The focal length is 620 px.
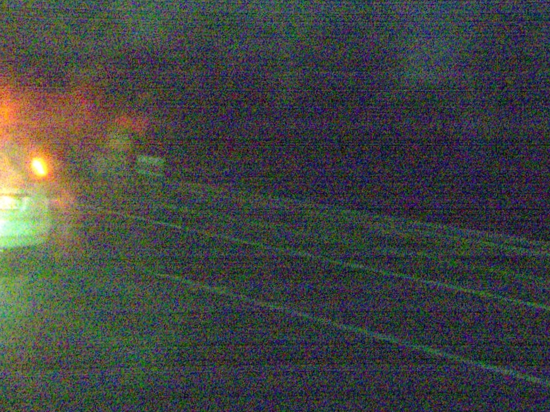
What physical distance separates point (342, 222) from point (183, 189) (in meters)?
4.75

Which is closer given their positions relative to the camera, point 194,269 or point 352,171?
point 194,269

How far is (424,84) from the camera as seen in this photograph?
24330 mm

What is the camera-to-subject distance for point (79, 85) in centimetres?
3409

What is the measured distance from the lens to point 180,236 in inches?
470

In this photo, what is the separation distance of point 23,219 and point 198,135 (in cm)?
2275

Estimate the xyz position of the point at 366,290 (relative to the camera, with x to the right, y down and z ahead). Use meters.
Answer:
(1.29, 1.14, 8.69)

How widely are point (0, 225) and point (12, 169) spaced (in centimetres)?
52

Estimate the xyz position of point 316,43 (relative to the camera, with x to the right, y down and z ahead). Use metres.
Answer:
(1.66, -6.09, 24.12)

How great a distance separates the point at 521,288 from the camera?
10146 millimetres

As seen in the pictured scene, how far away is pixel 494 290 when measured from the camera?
9.71m

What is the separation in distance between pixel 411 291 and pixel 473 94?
38.0 ft

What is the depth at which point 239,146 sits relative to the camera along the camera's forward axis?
2704cm

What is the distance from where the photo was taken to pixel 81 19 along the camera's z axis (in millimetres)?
33850

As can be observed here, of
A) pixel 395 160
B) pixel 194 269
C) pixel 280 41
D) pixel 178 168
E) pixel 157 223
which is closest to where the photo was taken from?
pixel 194 269

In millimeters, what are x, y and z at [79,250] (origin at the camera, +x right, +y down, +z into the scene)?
(-1927, 422, 6679)

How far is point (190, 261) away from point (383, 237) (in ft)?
24.8

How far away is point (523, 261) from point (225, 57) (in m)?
19.1

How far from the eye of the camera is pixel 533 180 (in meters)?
19.6

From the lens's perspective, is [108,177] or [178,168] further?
[178,168]

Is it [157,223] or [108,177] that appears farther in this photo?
[108,177]

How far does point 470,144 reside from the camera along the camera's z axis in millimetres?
17864

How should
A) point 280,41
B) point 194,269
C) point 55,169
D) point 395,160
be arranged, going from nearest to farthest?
point 55,169 < point 194,269 < point 395,160 < point 280,41
